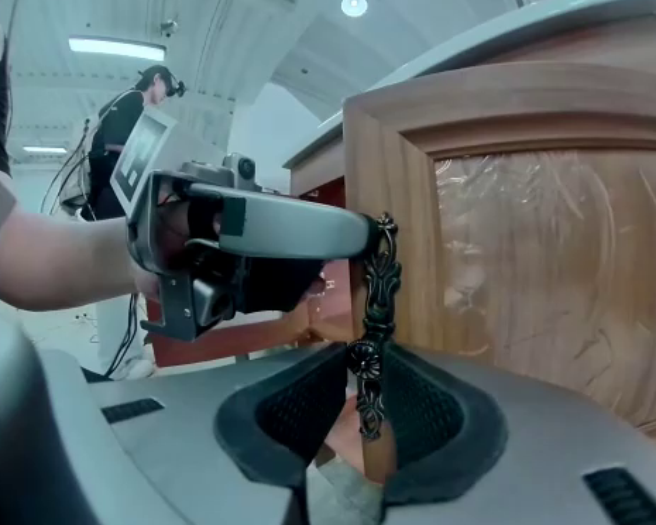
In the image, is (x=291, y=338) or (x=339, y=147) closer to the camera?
(x=339, y=147)

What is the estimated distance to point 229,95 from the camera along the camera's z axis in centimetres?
264.2

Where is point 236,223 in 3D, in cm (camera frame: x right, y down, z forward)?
(-4.5, -1.8, 10.2)

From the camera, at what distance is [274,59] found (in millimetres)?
1804

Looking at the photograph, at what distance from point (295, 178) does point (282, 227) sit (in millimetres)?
346

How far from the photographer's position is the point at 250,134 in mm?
2962

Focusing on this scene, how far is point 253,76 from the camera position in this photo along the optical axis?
7.040 ft

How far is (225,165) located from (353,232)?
0.12m

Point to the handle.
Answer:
(380, 281)

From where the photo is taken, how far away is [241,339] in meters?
0.37

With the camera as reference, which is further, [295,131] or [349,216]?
[295,131]

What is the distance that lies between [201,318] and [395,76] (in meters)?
0.30

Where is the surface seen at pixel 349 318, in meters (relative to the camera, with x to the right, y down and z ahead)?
(0.045, 0.125, 0.472)

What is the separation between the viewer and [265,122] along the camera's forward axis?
3181mm

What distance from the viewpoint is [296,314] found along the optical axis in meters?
0.42

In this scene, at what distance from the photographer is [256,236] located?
10.3 cm

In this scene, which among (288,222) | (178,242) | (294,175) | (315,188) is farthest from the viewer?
(294,175)
